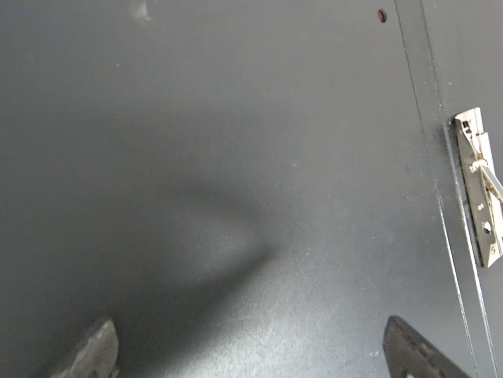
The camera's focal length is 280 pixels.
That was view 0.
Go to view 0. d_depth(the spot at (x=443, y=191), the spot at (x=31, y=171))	8.3 cm
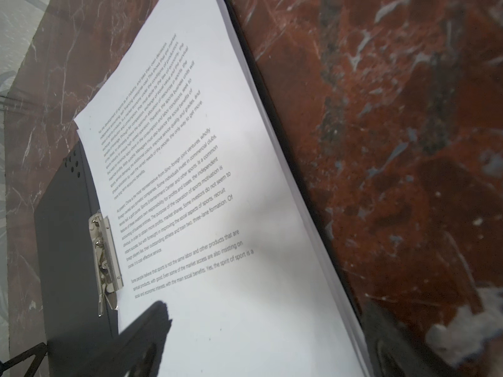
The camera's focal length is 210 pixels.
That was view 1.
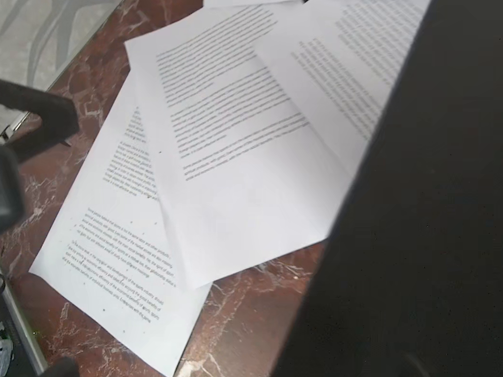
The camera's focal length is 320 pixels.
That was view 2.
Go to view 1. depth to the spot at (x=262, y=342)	12.1 cm
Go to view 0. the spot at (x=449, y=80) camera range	17.0 cm
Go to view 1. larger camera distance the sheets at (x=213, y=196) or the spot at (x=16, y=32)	the spot at (x=16, y=32)
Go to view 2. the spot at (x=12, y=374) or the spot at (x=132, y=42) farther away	the spot at (x=132, y=42)
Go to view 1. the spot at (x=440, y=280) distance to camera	7.9 cm
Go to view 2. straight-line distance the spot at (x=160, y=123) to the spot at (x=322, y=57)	18.4 cm
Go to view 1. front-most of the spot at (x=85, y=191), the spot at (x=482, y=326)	the spot at (x=482, y=326)
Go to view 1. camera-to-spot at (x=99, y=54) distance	26.0 cm
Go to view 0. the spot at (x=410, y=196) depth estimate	15.4 cm
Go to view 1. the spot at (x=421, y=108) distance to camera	8.3 cm
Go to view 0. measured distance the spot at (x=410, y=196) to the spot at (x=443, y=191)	2.9 cm
